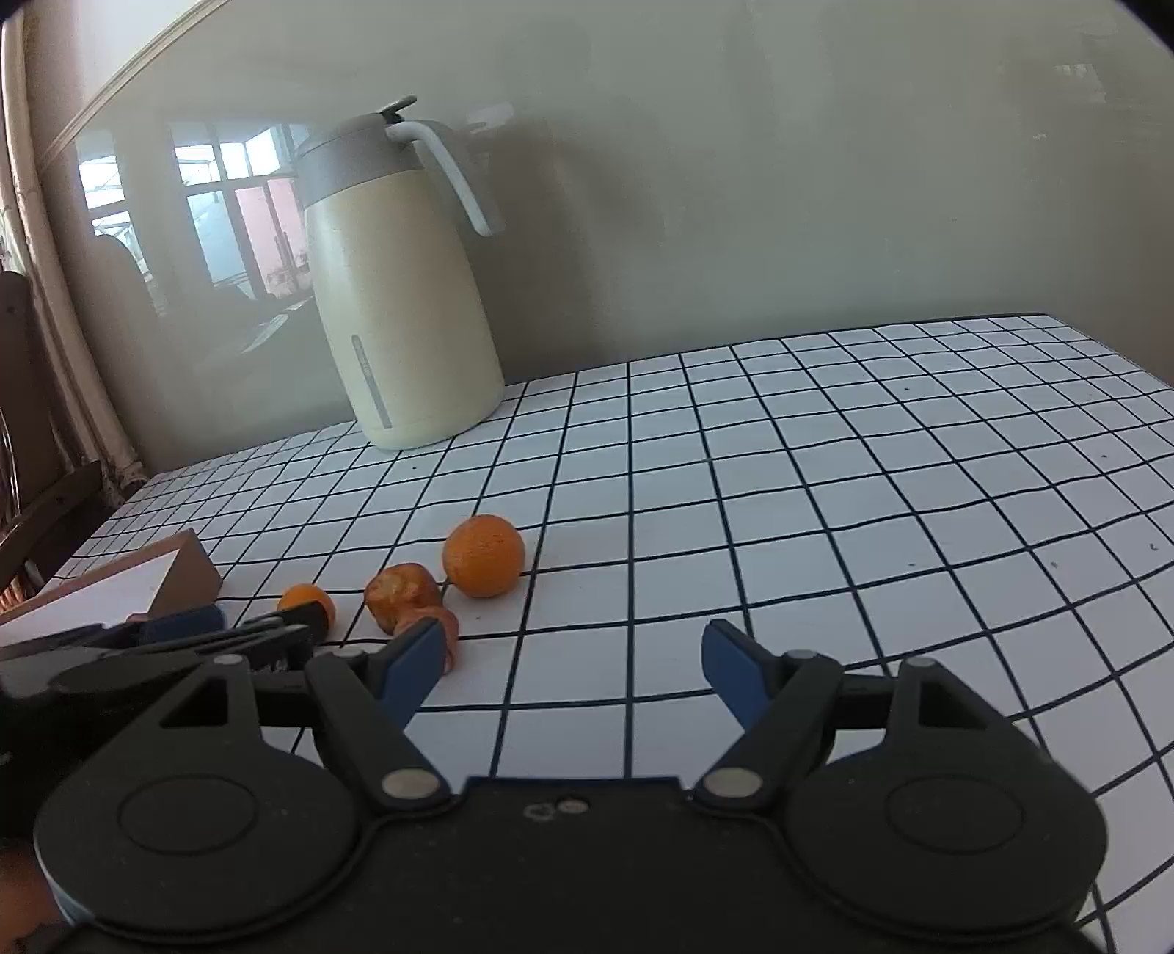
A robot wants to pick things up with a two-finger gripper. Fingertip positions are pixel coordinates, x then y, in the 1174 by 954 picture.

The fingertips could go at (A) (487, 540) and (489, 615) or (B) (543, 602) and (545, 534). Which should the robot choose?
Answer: A

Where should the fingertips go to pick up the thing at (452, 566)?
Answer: [[432, 561], [559, 583]]

